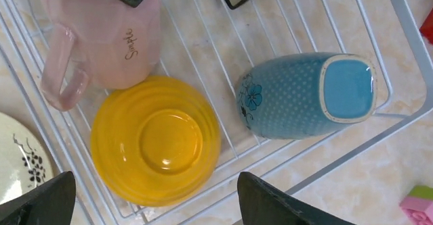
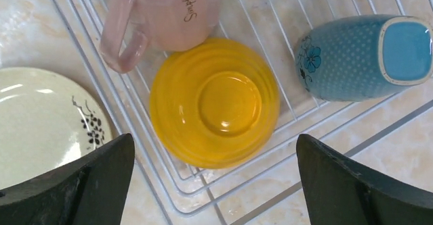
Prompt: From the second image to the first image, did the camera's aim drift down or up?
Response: up

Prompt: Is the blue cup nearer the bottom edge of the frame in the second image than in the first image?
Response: no

